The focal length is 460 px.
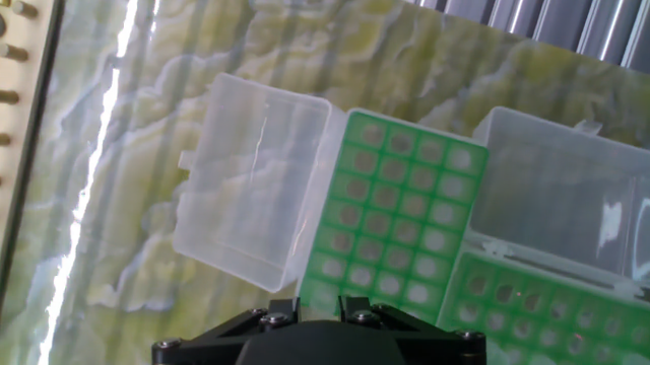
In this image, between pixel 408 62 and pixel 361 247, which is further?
pixel 408 62

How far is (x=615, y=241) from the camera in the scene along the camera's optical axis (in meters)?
0.396

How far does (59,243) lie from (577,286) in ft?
1.373

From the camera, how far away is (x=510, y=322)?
0.898 ft

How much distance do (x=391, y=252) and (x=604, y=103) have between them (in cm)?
25.5

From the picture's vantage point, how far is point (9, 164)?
1.332 feet

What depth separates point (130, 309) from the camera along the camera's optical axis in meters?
0.422

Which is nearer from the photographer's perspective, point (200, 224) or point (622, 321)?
point (622, 321)

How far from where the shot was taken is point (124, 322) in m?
0.423

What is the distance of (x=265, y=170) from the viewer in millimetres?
405

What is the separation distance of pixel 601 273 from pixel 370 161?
15.8cm

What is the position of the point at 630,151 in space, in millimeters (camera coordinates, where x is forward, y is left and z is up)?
(307, -201, 18)

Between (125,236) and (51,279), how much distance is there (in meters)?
0.081

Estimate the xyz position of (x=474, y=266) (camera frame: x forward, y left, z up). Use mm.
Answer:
(273, -87, -52)

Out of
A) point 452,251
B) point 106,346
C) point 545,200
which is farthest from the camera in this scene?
point 106,346

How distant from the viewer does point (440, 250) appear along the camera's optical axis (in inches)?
10.71

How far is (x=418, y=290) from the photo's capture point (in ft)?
0.898

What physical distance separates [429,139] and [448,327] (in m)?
0.113

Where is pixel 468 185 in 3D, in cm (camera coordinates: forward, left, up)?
(26.8, -8.2, -0.4)

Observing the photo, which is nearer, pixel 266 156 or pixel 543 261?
pixel 543 261

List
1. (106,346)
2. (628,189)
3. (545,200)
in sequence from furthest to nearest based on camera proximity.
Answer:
(106,346)
(545,200)
(628,189)

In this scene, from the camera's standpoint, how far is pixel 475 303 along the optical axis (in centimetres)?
27.4

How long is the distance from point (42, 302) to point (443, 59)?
1.390 ft
